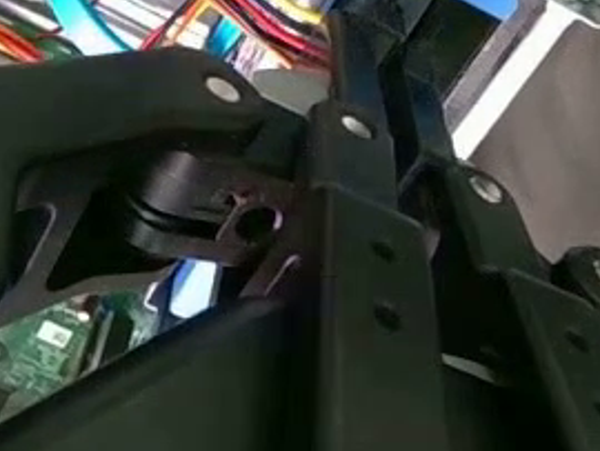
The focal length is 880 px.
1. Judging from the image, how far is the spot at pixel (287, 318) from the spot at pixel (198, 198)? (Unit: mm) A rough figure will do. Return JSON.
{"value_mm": 27}
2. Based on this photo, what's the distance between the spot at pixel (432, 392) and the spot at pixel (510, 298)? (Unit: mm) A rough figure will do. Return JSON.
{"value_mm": 25}
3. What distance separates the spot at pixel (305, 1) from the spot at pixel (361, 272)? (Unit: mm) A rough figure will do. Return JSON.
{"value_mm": 92}
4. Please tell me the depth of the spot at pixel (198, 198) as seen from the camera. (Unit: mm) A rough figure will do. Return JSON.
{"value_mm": 111}
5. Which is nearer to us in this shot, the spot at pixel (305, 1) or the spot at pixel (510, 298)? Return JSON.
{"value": "spot at pixel (510, 298)"}
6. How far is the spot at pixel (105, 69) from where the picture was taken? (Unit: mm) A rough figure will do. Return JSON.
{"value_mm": 102}
